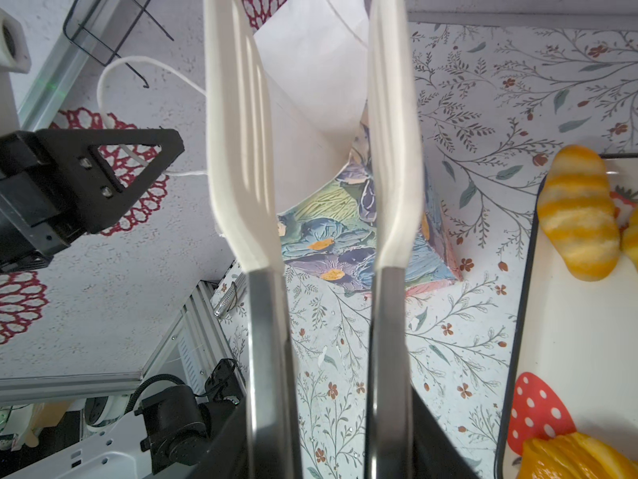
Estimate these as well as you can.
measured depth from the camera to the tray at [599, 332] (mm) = 242
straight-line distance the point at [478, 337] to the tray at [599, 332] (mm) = 106
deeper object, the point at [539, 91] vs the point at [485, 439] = point at [539, 91]
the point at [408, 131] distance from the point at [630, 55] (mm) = 446
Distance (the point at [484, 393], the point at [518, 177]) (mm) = 246
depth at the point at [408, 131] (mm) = 66
